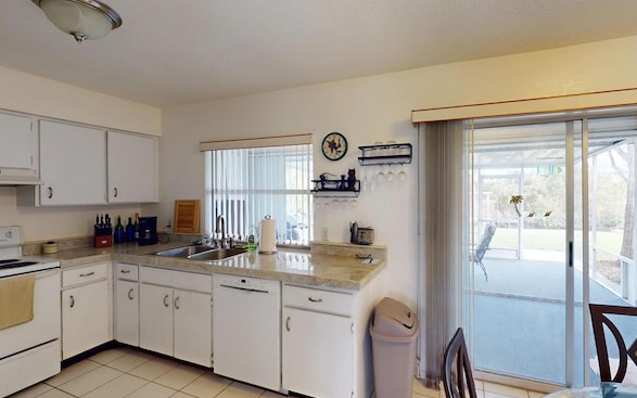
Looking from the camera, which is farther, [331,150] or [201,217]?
[201,217]

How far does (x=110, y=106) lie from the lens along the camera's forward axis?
3.11 metres

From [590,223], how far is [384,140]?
1562 mm

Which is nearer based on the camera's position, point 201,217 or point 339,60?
point 339,60

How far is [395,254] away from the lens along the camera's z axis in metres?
2.50

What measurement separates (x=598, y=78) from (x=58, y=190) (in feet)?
14.1

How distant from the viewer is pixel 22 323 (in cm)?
221

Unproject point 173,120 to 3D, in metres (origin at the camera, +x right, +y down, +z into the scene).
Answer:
(-1.68, -0.91, 3.51)

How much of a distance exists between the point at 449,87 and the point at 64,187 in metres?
3.41

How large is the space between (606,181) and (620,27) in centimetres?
98

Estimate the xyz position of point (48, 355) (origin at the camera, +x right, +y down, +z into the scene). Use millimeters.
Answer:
(-2050, 1184, 2347)

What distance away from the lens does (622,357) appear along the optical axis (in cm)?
146

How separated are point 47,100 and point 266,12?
2305 millimetres

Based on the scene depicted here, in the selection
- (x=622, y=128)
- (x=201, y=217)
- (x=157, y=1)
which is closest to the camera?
(x=157, y=1)

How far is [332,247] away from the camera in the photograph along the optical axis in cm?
267

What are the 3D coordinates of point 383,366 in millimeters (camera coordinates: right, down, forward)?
(423, 1081, 1983)

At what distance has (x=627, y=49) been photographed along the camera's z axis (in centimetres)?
192

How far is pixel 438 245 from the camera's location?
2.30 meters

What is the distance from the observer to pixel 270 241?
2.73m

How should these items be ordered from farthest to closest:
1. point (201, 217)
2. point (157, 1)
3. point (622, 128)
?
point (201, 217), point (622, 128), point (157, 1)

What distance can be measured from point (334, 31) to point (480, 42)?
99cm

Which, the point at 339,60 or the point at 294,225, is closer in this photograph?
the point at 339,60

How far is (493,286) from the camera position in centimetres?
238
